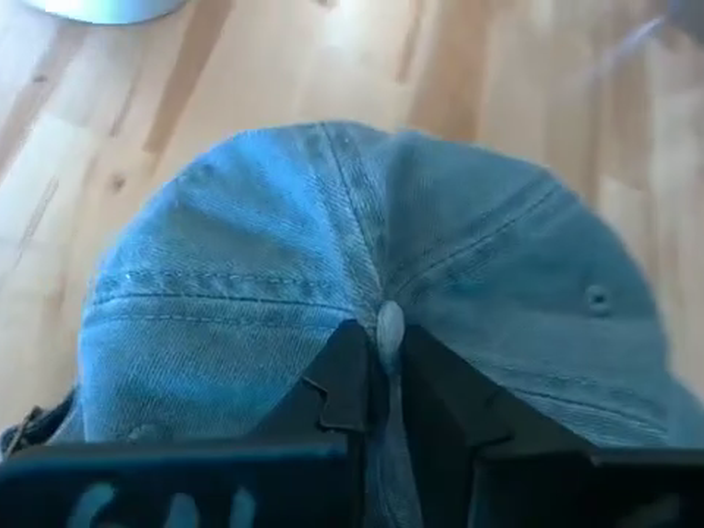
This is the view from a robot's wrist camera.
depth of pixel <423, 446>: 8.0 cm.
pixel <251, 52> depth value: 21.2 cm.
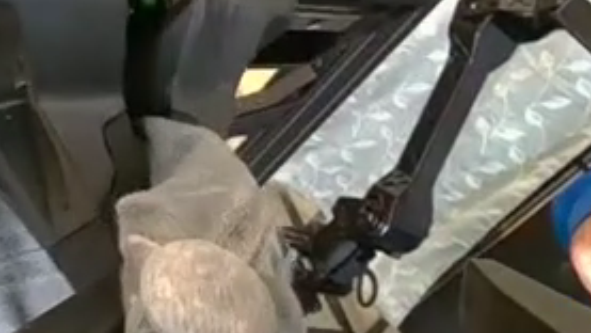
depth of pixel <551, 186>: 226.8 cm.
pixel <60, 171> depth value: 13.7 cm.
